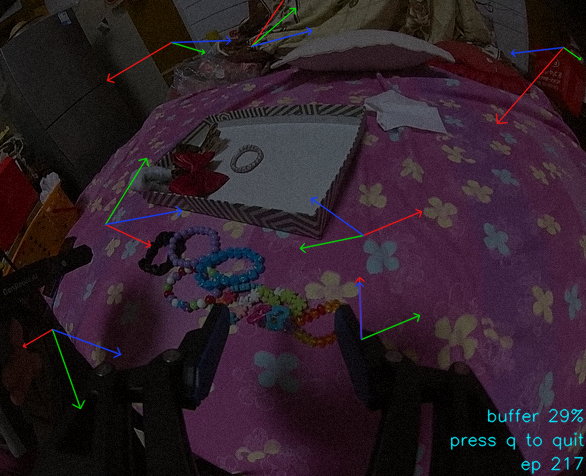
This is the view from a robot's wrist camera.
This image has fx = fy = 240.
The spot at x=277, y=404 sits 15.4 cm from the camera.
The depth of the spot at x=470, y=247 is 18.8 cm.
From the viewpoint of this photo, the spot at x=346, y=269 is 21.1 cm away.
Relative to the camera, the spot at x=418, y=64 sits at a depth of 41.3 cm.
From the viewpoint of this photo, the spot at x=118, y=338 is 22.0 cm away.
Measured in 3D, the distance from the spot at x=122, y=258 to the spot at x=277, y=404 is 30.8 cm.
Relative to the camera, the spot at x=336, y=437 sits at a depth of 12.9 cm.
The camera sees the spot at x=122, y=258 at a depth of 30.3 cm.
